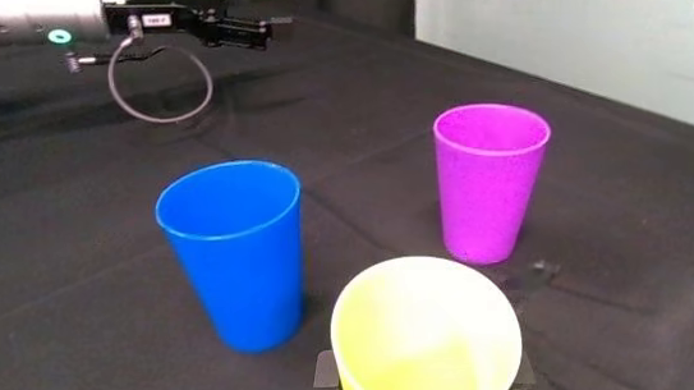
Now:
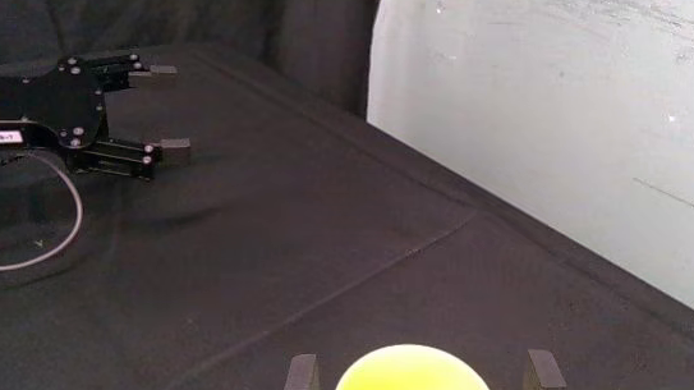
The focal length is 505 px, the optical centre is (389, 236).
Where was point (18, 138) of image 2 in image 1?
[168, 21]
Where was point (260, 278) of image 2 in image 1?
[349, 131]
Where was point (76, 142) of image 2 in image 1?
[211, 18]
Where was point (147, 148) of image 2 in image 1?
[261, 23]
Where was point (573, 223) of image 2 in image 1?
hidden
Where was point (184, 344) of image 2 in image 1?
[300, 166]
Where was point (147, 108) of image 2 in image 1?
hidden
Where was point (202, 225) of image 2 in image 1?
[296, 106]
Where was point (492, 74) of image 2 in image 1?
[527, 1]
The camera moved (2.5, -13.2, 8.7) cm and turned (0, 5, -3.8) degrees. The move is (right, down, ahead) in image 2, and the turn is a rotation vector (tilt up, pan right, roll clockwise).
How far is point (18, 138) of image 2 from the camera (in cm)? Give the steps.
In image 1: (168, 21)
Lens distortion: small
With the camera's turn undone = (168, 21) rotated by (0, -5, 3.8) degrees = (129, -4)
Disparity in y = -4 - 138 = -142 px
Pixels from centre = -4 - 236 = -240 px
Depth = (focal length * move down - pixels from centre * move ahead) / disparity = (505 * (-13.2) - (-240) * 8.7) / (-142) = (-6666 - (-2088)) / (-142) = -4578 / (-142) = 32.2 cm
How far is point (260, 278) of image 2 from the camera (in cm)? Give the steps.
In image 1: (349, 131)
Lens distortion: small
With the camera's turn undone = (349, 131) rotated by (0, -5, 3.8) degrees = (311, 126)
Disparity in y = 126 - 278 = -152 px
Pixels from centre = 126 - 236 = -110 px
Depth = (focal length * move down - pixels from centre * move ahead) / disparity = (505 * (-13.2) - (-110) * 8.7) / (-152) = (-6666 - (-957)) / (-152) = -5709 / (-152) = 37.6 cm
